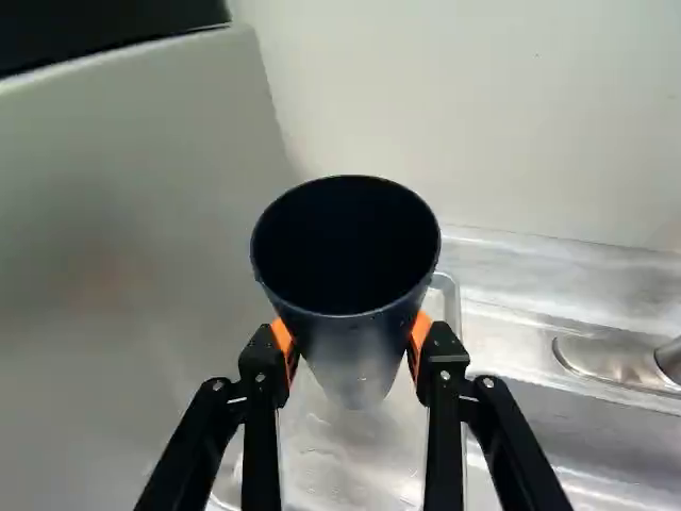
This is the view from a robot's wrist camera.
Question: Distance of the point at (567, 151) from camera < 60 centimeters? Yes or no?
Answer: yes

